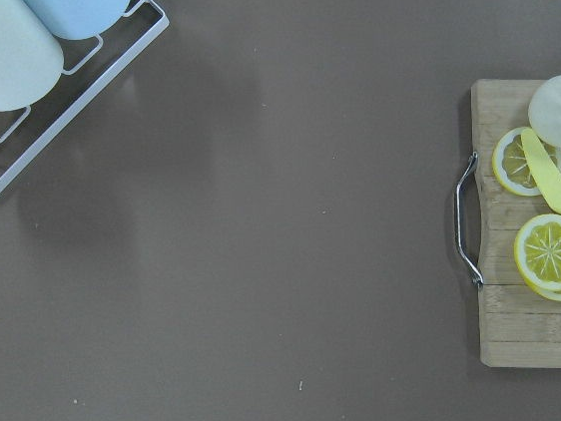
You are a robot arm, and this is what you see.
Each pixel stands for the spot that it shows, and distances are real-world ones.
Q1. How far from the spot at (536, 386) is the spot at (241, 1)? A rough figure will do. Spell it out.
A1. Forty-two centimetres.

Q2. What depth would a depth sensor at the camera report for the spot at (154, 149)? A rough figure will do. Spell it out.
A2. Forty-one centimetres.

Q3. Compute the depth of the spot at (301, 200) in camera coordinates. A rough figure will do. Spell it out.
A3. Forty centimetres.

